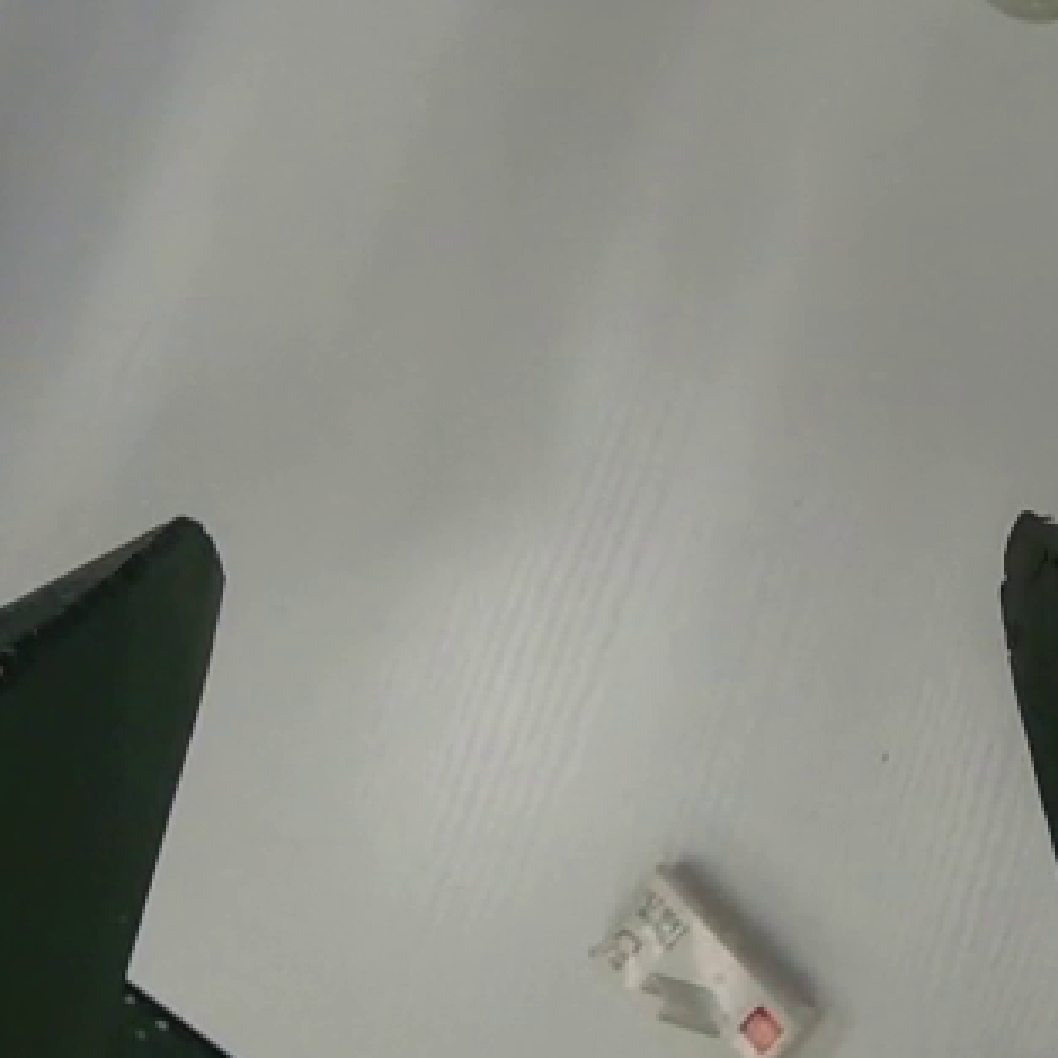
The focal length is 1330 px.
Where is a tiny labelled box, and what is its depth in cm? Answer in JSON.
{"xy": [728, 1008], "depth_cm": 32.8}
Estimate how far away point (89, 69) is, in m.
0.51
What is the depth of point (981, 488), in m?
0.34
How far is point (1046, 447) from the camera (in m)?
0.33
